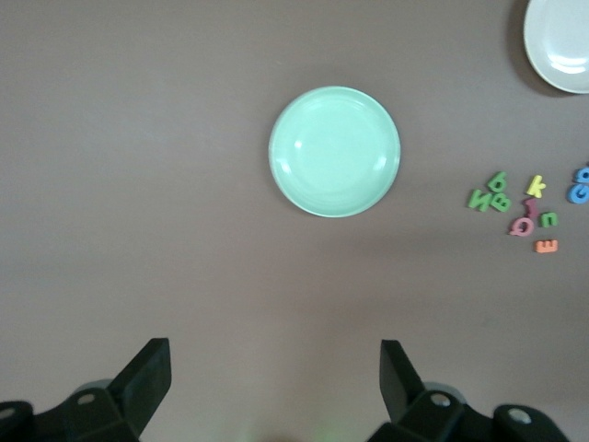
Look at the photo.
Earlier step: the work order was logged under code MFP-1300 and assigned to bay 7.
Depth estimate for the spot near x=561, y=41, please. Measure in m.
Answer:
roughly 0.540m
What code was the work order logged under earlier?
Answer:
MFP-1300
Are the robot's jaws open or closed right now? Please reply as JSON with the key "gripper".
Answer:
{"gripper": "open"}
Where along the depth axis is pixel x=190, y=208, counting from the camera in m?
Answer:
roughly 0.597m
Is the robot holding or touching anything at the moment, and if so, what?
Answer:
Nothing
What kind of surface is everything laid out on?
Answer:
A plain, smooth greyish surface
